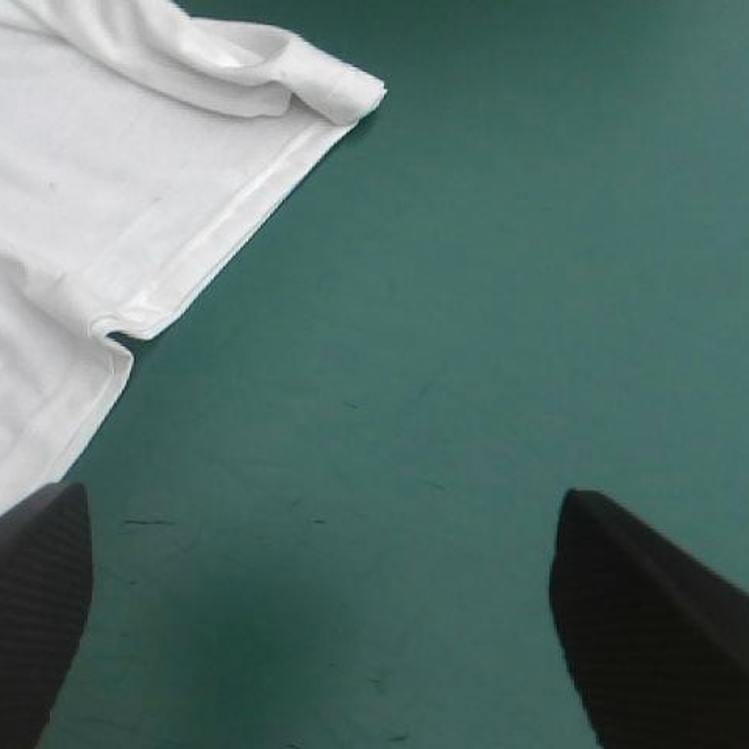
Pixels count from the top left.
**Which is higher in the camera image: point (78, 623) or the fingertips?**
the fingertips

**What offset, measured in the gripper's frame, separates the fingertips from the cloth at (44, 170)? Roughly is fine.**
left: 14 cm, up: 1 cm and forward: 29 cm

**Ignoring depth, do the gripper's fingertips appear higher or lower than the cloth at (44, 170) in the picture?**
lower

